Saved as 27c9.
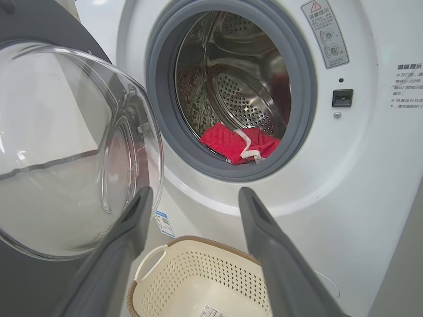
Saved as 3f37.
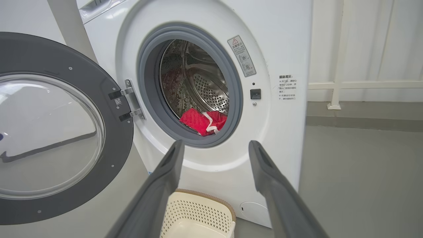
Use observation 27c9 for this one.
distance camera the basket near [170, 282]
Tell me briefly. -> 51.0 centimetres from the camera.
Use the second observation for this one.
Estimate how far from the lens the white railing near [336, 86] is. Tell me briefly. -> 86.1 centimetres.
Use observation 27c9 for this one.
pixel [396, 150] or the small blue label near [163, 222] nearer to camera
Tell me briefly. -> Closer: pixel [396, 150]
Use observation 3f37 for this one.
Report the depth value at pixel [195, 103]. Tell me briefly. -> Somewhere near 74.2 centimetres.
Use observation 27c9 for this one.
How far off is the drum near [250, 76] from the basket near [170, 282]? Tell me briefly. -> Roughly 59.2 centimetres in a straight line.
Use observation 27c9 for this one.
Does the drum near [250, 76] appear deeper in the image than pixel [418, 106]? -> Yes
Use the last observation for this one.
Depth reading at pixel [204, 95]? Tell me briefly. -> Pixel [204, 95] sits about 75.0 centimetres away.
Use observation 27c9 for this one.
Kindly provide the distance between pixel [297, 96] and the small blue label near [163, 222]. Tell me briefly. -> roughly 51.5 centimetres
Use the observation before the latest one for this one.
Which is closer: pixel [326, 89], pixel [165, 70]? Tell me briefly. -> Pixel [326, 89] is closest.
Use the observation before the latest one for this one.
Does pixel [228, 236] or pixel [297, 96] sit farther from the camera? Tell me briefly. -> Probably pixel [228, 236].
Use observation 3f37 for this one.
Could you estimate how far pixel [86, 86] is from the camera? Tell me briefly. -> Depth: 40.5 centimetres.
